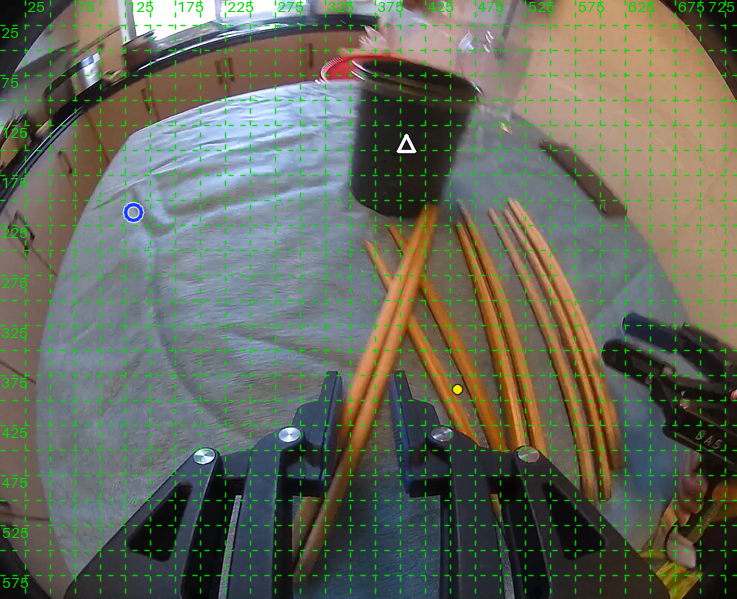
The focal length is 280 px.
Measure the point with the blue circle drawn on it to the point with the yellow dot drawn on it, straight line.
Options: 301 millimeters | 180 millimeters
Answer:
301 millimeters
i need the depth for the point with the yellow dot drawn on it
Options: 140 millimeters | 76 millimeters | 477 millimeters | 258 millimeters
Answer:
140 millimeters
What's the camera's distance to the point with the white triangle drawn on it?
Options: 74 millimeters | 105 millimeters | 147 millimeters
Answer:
147 millimeters
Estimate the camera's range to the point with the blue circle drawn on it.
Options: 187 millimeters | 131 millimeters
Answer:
187 millimeters
